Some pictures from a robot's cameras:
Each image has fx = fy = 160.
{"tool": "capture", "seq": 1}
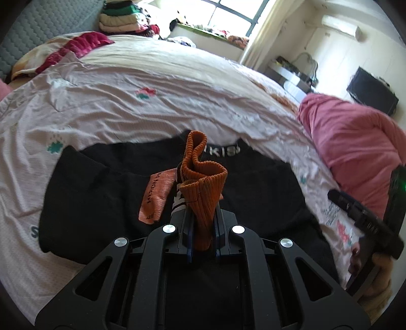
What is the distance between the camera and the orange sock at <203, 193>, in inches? around 3.6 inches
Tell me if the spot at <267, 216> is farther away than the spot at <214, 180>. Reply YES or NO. YES
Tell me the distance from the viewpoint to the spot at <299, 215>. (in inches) around 10.5 inches
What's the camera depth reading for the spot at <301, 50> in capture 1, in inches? around 80.2 inches
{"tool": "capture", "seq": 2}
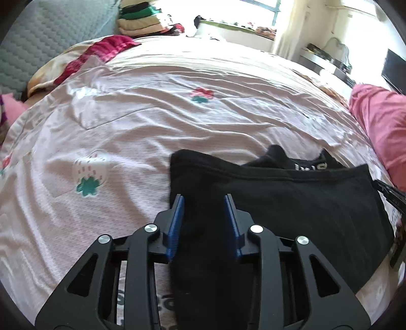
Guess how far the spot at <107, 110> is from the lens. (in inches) around 9.7 inches
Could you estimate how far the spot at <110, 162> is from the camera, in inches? around 6.6 inches
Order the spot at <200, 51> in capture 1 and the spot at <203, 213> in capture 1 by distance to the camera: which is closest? the spot at <203, 213> in capture 1
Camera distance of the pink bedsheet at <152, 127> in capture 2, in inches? around 8.7 inches
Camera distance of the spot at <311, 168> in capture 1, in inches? around 17.2 inches
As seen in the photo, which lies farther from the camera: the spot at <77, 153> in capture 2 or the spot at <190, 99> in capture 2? the spot at <190, 99> in capture 2
